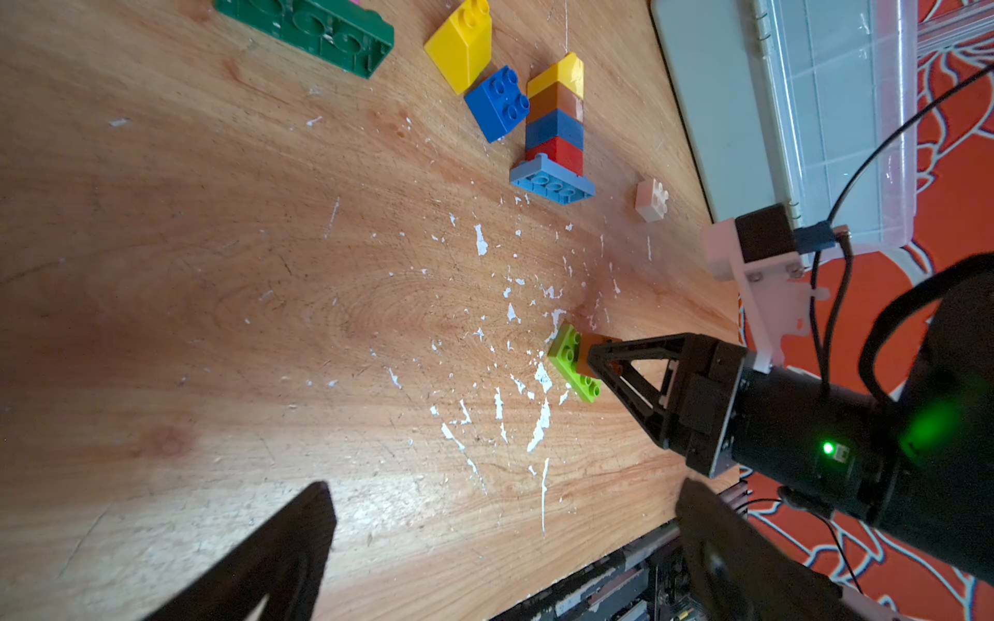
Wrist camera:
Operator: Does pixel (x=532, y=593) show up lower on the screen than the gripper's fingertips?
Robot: yes
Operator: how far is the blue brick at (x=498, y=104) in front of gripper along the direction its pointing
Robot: 19.0cm
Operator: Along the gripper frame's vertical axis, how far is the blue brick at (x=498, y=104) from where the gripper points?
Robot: up: 9.2cm
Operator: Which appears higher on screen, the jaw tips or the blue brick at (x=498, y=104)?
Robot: the blue brick at (x=498, y=104)
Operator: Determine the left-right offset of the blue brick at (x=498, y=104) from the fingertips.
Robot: left: 0.2cm
